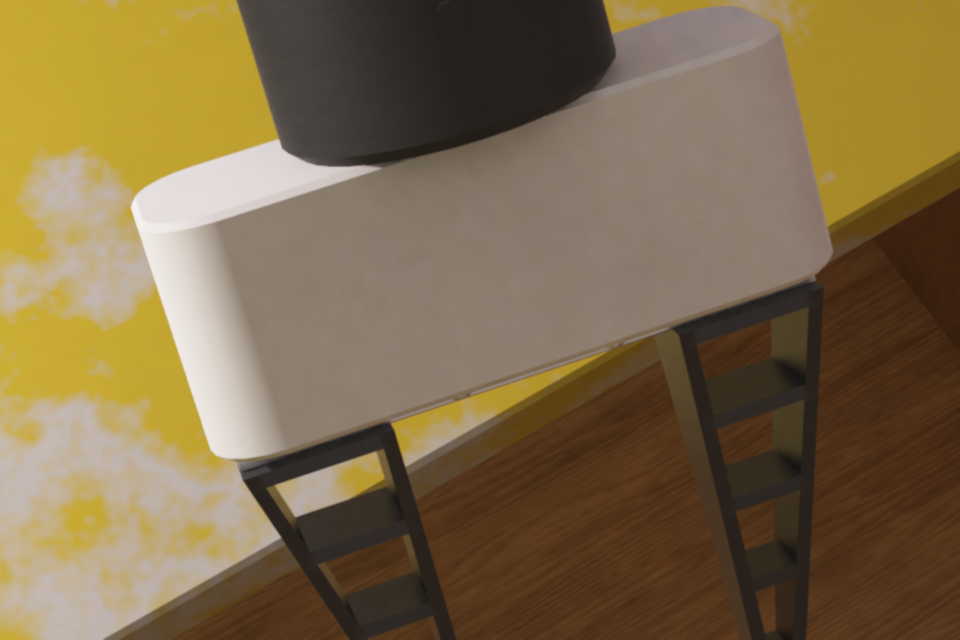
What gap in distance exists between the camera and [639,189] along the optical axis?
0.495 meters

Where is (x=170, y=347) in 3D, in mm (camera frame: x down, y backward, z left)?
(9, -777, 99)

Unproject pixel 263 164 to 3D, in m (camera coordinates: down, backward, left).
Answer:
(-0.032, -0.508, 0.045)

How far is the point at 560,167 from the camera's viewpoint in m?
0.491

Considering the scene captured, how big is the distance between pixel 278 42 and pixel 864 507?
1299 mm

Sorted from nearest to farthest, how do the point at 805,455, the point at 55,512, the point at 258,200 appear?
the point at 258,200, the point at 805,455, the point at 55,512

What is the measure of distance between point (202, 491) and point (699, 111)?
30.9 centimetres

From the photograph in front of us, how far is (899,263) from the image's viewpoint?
1.795m

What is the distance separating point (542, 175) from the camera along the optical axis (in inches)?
19.30

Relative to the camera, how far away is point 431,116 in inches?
18.57

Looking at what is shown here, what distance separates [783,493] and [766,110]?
0.296 feet

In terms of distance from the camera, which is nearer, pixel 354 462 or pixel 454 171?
pixel 454 171

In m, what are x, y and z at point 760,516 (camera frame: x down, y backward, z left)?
(0.139, -1.723, -0.199)

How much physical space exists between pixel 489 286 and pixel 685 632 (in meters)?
1.222

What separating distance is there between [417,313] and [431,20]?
6.2cm

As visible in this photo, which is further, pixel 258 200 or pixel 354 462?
pixel 354 462

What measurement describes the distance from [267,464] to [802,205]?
0.124 metres

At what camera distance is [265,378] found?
0.489 metres

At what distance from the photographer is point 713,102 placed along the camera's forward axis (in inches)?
19.43

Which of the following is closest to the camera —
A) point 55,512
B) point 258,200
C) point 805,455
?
point 258,200

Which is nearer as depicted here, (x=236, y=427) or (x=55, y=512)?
(x=236, y=427)

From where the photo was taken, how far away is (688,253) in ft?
1.643

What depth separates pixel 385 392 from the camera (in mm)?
495
